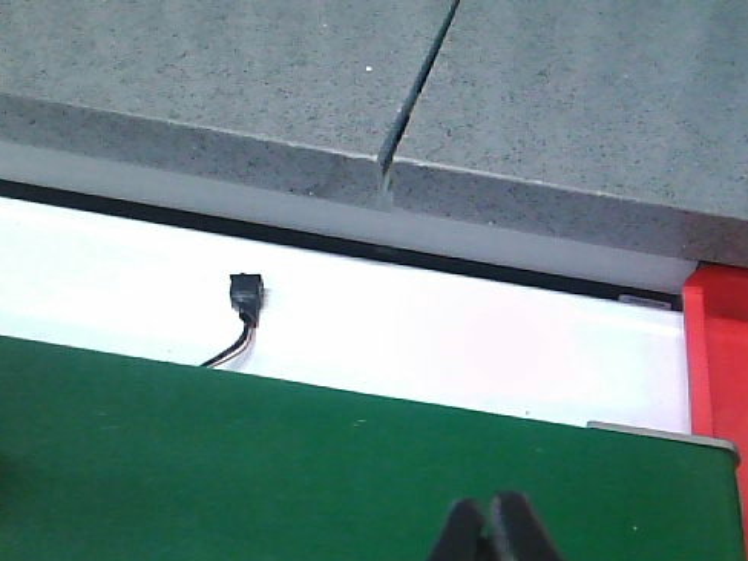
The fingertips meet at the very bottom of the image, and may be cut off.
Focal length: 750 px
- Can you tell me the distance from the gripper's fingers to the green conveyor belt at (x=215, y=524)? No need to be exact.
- ~25 cm.
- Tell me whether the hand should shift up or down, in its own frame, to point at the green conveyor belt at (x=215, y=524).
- Down.
